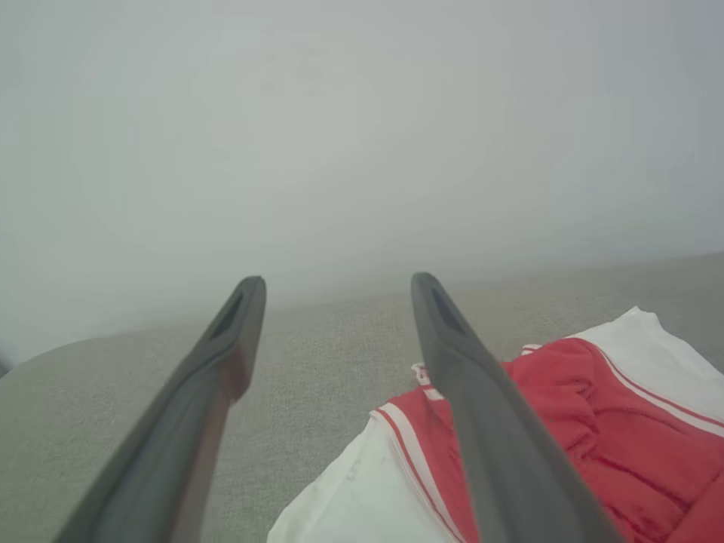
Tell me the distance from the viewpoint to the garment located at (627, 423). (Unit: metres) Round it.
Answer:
about 0.24 metres
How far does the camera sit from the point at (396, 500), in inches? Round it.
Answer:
about 9 inches
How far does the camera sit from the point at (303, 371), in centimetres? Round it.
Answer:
about 35 centimetres
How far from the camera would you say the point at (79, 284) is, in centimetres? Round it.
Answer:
about 60 centimetres
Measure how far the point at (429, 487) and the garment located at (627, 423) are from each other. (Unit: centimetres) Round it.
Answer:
about 14 centimetres
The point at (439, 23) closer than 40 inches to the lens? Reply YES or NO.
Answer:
YES
